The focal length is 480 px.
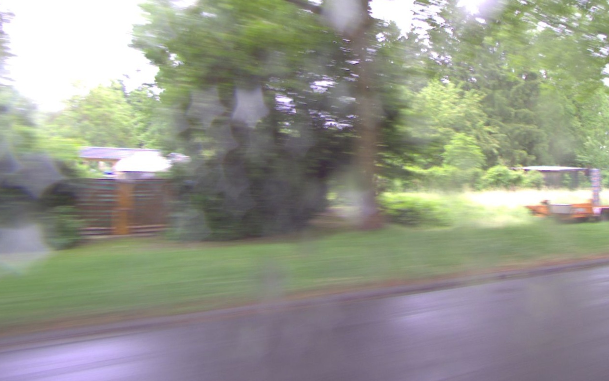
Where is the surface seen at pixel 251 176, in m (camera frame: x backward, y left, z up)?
(-18.16, 1.95, 0.53)

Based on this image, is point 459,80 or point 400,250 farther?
point 459,80

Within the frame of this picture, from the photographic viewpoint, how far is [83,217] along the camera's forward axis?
16.8 metres

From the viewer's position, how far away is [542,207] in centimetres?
2103

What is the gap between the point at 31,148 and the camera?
15917 mm

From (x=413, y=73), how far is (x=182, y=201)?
30.3 feet

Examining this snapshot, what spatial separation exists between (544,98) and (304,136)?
143 ft

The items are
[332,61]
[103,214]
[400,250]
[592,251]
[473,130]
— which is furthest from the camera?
[473,130]

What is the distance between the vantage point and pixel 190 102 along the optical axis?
53.7 ft

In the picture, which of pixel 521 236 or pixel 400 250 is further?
pixel 521 236

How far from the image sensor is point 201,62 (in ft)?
55.2

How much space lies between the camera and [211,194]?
1724 cm

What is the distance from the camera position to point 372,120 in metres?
10.7

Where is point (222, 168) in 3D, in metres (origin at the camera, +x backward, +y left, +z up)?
(-17.50, 2.91, 0.76)

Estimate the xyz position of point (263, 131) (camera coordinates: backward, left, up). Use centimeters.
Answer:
(-1639, 136, 193)

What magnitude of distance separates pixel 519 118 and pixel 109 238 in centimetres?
4369

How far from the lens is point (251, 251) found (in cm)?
717

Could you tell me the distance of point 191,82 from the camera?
16608 mm

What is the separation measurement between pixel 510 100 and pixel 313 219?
118ft

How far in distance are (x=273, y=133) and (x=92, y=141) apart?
37.6 meters

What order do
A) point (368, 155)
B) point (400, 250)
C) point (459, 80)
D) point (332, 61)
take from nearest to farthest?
point (400, 250) → point (368, 155) → point (332, 61) → point (459, 80)

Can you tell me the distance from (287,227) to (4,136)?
9.50 metres

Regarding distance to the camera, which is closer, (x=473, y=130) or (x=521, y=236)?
(x=521, y=236)
